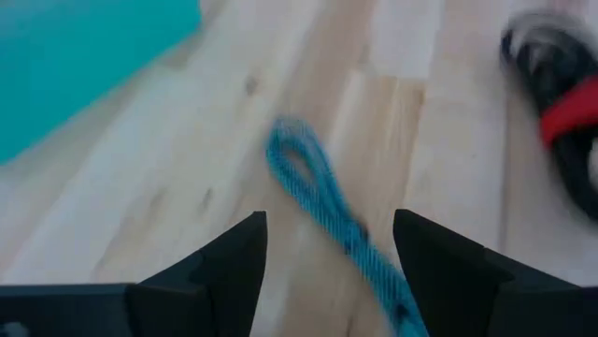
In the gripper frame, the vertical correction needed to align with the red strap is 34 millimetres up.
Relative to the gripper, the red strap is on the right.
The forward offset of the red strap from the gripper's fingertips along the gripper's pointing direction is 40 millimetres.
